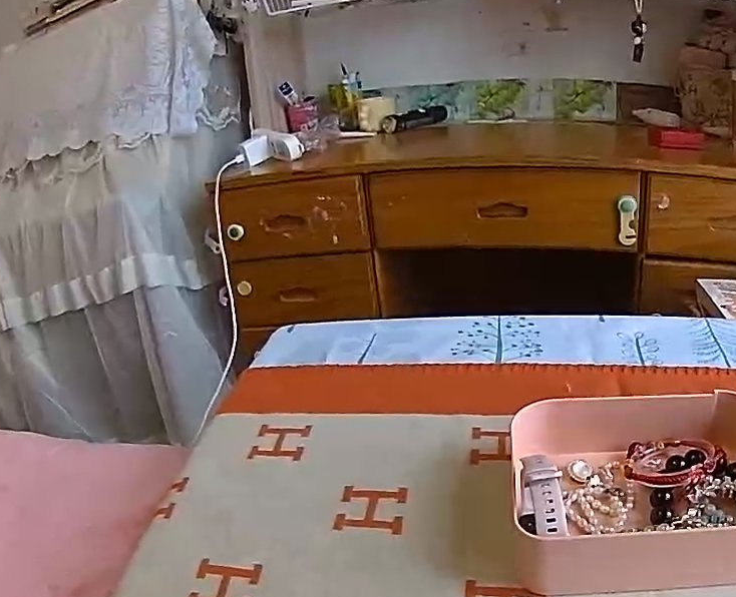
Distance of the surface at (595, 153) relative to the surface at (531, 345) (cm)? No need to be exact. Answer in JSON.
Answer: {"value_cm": 63}
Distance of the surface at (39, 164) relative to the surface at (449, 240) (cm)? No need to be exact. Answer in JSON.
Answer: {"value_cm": 101}
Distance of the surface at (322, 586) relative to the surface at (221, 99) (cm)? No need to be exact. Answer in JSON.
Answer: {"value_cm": 129}
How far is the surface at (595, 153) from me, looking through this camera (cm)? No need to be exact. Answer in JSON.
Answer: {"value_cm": 105}
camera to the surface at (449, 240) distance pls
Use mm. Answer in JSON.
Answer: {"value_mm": 1160}
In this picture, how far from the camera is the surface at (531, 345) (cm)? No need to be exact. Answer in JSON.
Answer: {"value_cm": 56}
